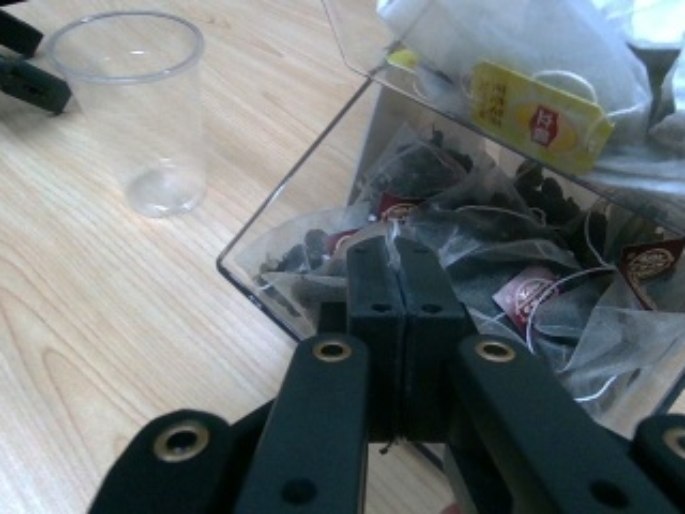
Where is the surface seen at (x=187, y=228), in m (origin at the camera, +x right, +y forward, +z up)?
(-0.091, 0.272, 0.017)

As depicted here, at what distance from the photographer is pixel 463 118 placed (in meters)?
0.128

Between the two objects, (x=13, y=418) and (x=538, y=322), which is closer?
(x=538, y=322)

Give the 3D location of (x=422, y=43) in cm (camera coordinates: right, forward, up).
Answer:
(1.9, 11.3, 5.2)

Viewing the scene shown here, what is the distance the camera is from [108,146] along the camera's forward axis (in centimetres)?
23.8

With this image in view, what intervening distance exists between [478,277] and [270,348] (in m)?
0.113

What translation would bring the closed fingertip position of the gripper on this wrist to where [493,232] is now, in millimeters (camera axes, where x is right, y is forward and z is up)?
(42, 44, 15)

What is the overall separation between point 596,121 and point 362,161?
0.110 m

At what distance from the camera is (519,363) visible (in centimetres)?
7.1

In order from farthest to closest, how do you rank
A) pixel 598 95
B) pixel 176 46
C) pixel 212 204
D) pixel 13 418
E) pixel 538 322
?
pixel 212 204 → pixel 176 46 → pixel 13 418 → pixel 538 322 → pixel 598 95

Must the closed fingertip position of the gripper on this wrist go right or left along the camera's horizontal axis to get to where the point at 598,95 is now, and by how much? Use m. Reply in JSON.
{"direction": "right", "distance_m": 0.042}

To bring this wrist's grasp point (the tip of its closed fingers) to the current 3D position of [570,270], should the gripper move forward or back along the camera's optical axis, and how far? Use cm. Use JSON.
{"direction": "forward", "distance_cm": 3.7}

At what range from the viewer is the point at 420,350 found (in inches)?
3.17

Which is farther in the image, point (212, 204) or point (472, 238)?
point (212, 204)

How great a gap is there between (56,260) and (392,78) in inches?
8.20

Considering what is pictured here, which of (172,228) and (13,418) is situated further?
(172,228)

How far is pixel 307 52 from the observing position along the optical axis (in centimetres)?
42.1

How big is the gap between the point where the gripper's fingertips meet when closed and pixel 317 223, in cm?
6.9

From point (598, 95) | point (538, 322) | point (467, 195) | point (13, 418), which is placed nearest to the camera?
point (598, 95)

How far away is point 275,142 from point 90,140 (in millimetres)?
125

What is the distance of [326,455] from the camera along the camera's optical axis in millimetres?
53

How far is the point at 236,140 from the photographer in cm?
32.9

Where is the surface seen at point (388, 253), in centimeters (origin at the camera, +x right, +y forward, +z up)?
(1.1, 11.7, 0.1)

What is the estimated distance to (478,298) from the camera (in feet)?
0.513

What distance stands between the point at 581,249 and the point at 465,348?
0.108 meters

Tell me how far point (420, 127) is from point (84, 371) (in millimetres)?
184

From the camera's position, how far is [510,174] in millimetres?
185
